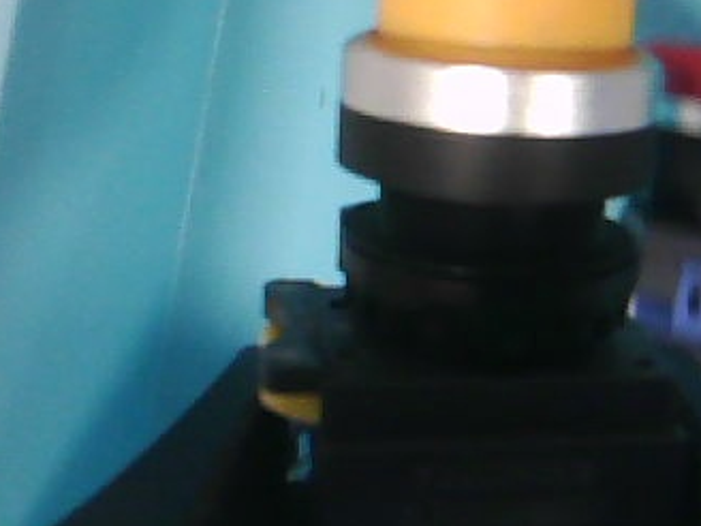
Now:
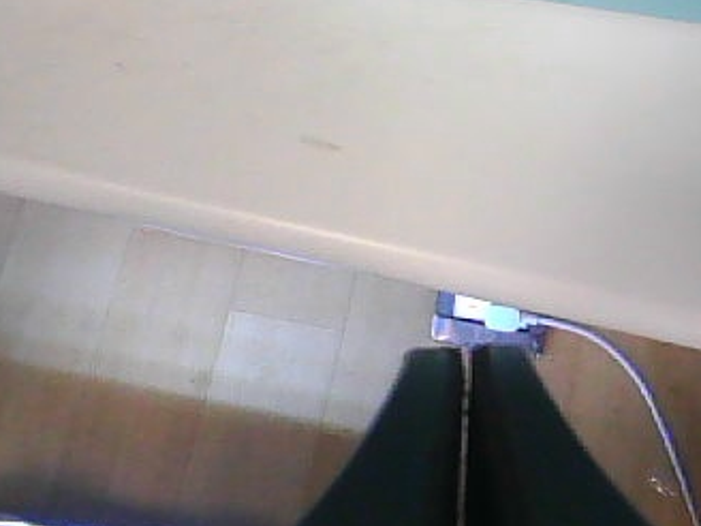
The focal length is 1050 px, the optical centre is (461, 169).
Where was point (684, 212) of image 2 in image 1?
out of view
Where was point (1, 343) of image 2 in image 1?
out of view
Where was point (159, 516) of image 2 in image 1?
hidden
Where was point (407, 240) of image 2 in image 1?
out of view
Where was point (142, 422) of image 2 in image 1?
hidden
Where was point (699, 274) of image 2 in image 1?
out of view
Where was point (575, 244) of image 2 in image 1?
out of view
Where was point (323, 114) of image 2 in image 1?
out of view
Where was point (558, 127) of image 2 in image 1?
out of view
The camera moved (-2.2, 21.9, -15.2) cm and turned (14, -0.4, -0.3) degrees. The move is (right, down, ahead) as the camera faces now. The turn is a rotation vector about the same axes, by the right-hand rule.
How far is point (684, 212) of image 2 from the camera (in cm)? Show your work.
In image 1: out of view, so can't triangulate
Depth by eye: about 36.1 cm
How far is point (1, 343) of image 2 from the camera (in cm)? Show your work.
In image 1: out of view, so can't triangulate
Depth by eye: about 114.6 cm
